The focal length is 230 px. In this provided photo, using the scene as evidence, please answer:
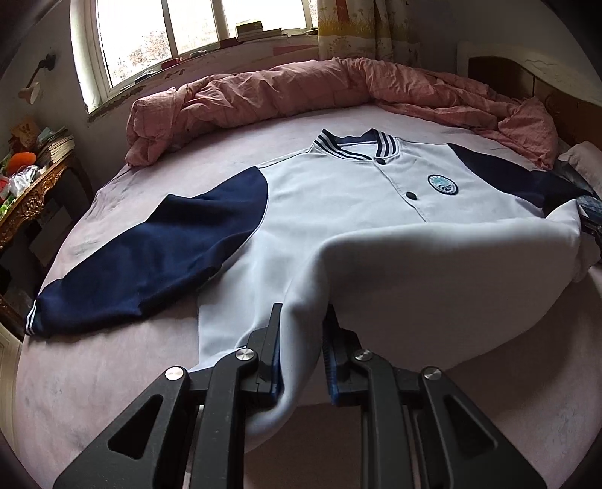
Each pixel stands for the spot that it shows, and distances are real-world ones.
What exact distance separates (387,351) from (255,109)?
775 mm

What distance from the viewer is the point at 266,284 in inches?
8.90

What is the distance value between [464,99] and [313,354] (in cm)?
92.3

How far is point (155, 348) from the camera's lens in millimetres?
191

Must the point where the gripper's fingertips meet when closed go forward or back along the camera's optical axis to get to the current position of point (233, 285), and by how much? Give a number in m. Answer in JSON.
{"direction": "forward", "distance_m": 0.105}

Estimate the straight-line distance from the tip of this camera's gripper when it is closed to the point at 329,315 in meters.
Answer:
0.034

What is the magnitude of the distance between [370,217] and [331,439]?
0.252 metres

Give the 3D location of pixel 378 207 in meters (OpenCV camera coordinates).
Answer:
(0.109, -0.060, 0.302)

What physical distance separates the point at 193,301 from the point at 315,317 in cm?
18.9

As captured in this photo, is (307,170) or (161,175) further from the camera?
(161,175)

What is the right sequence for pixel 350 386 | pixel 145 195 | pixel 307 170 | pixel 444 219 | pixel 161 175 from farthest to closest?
pixel 161 175, pixel 145 195, pixel 307 170, pixel 444 219, pixel 350 386

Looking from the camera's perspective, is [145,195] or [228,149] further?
[228,149]

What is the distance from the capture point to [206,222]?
31.5 cm

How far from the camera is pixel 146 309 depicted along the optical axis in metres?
0.222

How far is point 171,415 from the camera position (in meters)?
0.044

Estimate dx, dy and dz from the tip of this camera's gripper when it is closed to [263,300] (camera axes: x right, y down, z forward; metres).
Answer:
(-0.033, 0.011, 0.081)

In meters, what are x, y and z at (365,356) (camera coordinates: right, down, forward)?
(0.024, 0.038, 0.075)

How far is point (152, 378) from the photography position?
167 millimetres

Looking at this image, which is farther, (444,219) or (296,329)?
(444,219)

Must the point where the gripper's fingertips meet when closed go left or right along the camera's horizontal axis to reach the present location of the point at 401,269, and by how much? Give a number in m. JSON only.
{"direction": "right", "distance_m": 0.049}

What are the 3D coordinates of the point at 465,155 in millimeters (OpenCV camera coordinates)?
(376, -217, 392)

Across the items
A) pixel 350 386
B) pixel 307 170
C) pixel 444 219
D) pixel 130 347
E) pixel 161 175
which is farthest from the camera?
pixel 161 175

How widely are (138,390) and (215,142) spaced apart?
0.668 m

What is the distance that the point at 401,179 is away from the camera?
1.144 feet

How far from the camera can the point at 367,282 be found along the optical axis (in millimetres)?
107

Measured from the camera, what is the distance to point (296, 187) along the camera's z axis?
1.180ft

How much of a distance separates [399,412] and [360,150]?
0.472 metres
